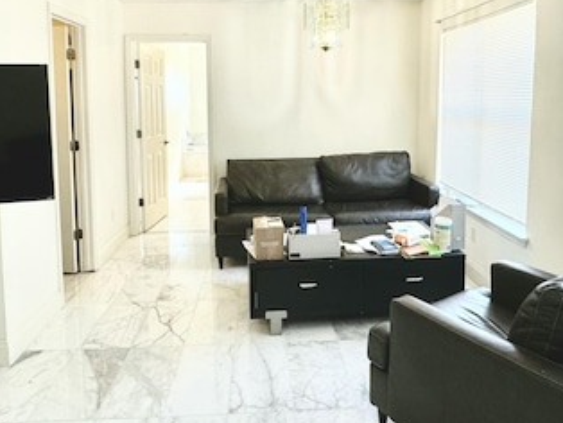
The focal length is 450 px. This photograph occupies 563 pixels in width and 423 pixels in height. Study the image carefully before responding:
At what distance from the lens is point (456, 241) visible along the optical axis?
2925 mm

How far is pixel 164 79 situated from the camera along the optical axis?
545 cm

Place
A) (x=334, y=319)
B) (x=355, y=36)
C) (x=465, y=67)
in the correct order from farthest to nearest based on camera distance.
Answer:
(x=355, y=36) > (x=465, y=67) > (x=334, y=319)

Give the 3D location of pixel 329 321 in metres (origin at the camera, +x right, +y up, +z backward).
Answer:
(0.31, -0.68, -3.13)

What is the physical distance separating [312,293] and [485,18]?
243 centimetres

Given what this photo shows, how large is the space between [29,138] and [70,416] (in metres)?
1.29

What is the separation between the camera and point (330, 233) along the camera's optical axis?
2807 mm

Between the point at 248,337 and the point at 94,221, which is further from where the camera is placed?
the point at 94,221

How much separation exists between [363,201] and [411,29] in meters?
1.94

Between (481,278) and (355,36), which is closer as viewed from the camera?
(481,278)

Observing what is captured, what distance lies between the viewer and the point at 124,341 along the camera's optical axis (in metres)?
2.91

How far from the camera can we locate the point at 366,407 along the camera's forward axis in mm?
2315

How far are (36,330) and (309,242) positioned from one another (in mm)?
1759

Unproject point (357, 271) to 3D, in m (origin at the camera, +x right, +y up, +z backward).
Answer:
(0.47, -0.33, -2.87)

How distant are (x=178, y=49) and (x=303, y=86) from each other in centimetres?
432

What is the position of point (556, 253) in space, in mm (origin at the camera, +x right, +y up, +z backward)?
(1586, -213, -2687)

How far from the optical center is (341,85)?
469 centimetres

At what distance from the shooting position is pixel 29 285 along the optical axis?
284 cm

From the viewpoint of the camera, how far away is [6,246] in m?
2.54

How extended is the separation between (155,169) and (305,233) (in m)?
2.97

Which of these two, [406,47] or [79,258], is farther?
[406,47]

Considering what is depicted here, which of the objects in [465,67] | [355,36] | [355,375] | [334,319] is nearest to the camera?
[355,375]

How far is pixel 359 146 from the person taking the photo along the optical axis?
4.88 meters
